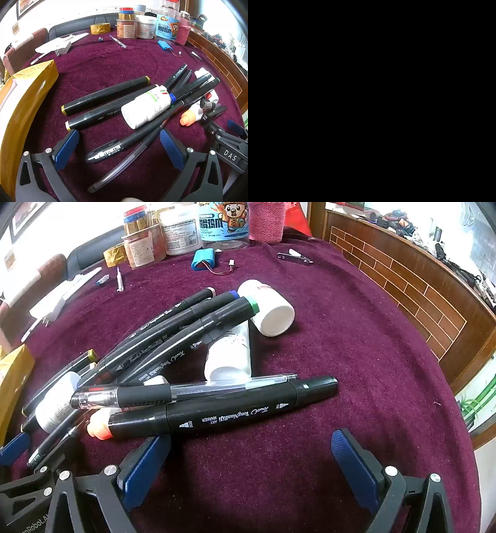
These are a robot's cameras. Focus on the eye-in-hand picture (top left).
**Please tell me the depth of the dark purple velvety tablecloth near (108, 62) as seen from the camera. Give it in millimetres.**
203 millimetres

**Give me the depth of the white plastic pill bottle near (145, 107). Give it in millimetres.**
99 millimetres

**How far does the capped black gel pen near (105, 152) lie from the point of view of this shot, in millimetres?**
88 millimetres

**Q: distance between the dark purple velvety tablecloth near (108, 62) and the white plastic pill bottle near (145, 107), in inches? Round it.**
6 inches

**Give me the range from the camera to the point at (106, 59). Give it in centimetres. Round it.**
21 centimetres

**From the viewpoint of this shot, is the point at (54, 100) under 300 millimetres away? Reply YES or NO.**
YES

